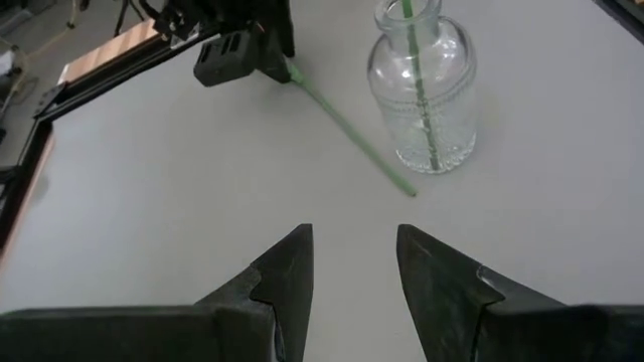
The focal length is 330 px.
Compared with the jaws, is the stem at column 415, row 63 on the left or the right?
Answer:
right
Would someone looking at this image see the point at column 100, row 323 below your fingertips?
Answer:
yes
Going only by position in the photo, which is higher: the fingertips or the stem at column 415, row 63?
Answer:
the stem at column 415, row 63
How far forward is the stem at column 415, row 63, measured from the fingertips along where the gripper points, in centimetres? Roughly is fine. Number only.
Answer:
9
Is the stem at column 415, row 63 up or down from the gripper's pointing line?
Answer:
up
